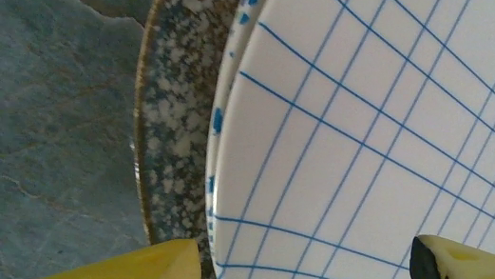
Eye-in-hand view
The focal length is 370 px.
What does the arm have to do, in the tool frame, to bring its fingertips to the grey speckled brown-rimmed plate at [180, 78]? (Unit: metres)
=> 0.03 m left; 0.04 m up; 0.02 m forward
